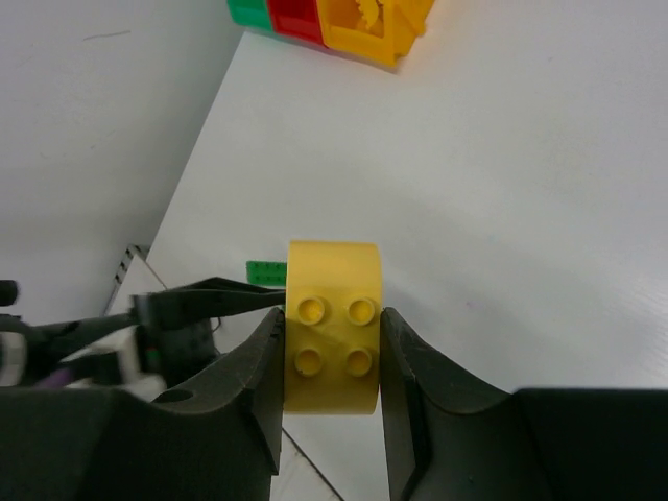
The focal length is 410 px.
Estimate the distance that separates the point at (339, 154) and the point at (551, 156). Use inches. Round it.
It comes to 10 inches.
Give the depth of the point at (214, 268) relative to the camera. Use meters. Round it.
0.66 meters.
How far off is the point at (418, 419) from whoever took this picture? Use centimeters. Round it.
Maybe 8 centimeters.
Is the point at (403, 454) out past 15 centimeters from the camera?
No.
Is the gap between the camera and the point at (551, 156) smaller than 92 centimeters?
Yes.
